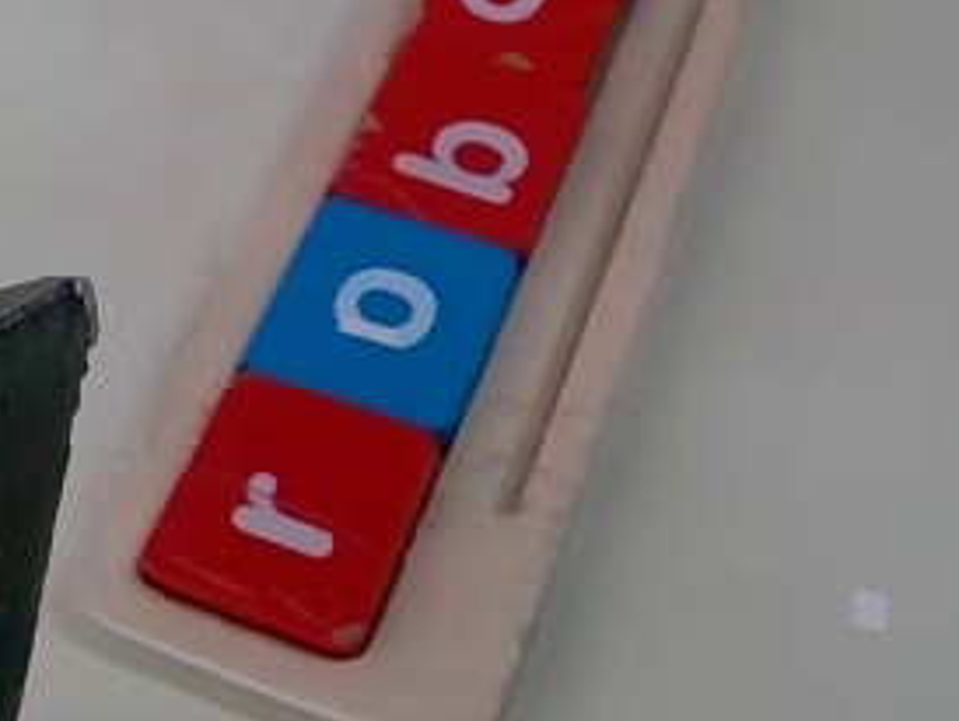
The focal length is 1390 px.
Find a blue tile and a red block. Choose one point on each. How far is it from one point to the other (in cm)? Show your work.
Blue tile: pixel (386, 316), depth ≈ 19.5 cm
Red block: pixel (285, 526), depth ≈ 17.8 cm
Offset in the image plane ≈ 2.9 cm
Depth offset = 19.5 − 17.8 = 1.7 cm
Straight-line distance = √(offset in the image plane² + depth offset²) = √(2.9² + 1.7²) = 3.4 cm
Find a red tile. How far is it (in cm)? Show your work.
Location: (463, 148)
Edges: (373, 108), (557, 184)
Size in pixels = √((557 − 373)² + (184 − 108)²) = 199 px
Real size ≈ 3.1 cm
Depth = focal length × real size / size in pixels = 1390 × 3.1 / 199 = 21.7 cm
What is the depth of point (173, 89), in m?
0.229
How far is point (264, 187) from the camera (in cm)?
21.8
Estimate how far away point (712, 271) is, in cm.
20.9
